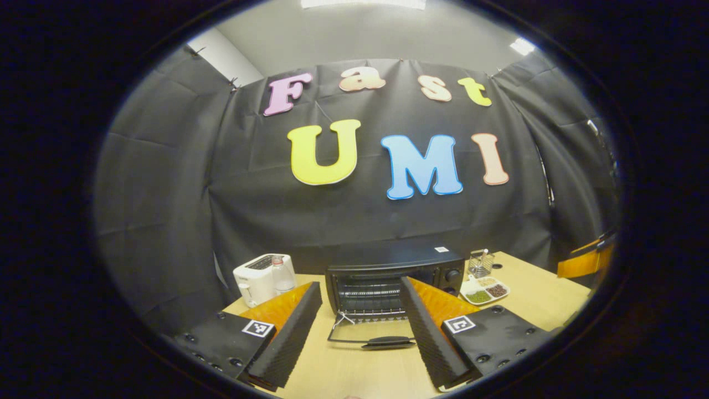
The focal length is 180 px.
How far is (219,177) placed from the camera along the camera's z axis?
0.762 meters

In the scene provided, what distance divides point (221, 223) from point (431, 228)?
1049 mm

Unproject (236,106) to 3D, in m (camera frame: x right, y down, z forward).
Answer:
(-0.785, -0.738, 0.812)

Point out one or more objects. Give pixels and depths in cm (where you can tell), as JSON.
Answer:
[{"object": "white toaster", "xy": [258, 277], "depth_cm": 41.3}, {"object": "black electric oven", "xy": [396, 277]}, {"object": "bottle", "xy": [282, 275], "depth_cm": 42.4}]

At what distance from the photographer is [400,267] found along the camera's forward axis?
1.228ft

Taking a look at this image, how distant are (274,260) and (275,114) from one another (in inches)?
33.01

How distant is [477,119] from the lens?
721 mm

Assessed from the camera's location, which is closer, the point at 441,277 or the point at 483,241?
the point at 441,277

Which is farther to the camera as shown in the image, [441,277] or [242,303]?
[242,303]

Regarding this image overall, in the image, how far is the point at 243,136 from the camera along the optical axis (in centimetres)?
78.2

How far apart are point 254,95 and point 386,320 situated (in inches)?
57.25

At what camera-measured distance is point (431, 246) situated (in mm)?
497

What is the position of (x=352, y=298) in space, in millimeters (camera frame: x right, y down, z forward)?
(-8, 329, 471)

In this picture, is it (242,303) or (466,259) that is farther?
(466,259)

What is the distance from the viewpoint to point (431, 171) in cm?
72.7

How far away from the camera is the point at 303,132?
0.765 m

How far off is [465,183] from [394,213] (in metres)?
0.385

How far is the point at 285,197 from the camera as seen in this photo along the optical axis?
29.72 inches
